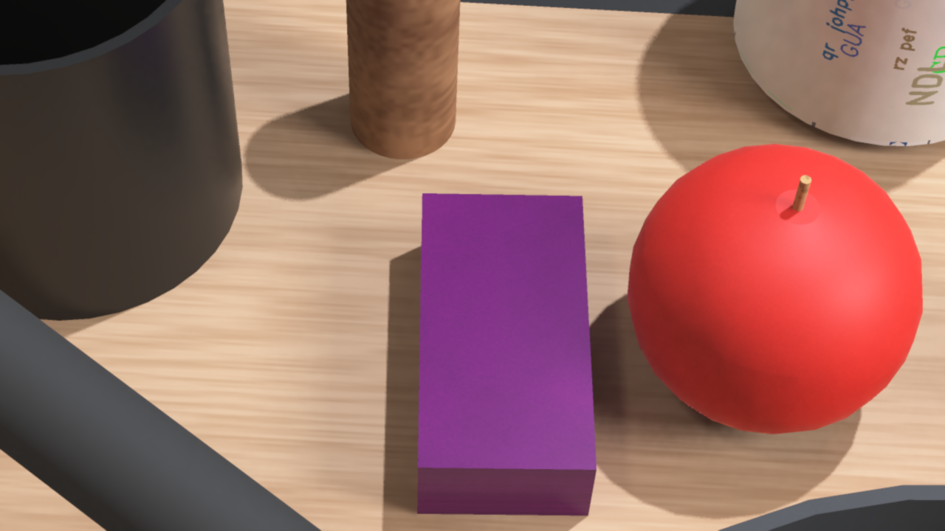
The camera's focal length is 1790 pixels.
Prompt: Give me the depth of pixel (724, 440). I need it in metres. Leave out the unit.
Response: 0.45

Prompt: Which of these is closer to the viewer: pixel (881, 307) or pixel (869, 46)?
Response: pixel (881, 307)

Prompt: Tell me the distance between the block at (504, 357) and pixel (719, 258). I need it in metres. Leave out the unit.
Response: 0.06

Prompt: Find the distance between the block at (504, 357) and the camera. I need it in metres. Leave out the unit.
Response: 0.44

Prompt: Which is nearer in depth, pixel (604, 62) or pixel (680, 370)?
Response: pixel (680, 370)

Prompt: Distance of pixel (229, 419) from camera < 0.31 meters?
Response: no

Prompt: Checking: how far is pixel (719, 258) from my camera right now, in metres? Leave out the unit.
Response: 0.41

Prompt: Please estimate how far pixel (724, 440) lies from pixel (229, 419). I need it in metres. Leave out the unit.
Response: 0.13

